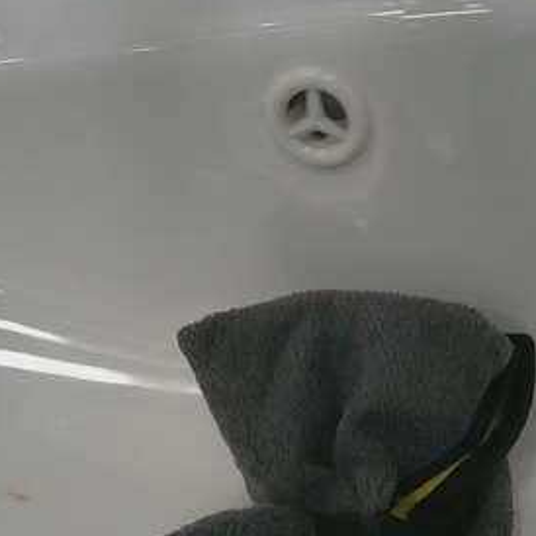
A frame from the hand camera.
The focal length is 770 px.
What does the drain at (317, 112) measure across? In centimetres, please. Answer in a sentence.
=> The estimated width of the drain at (317, 112) is 2.8 cm.
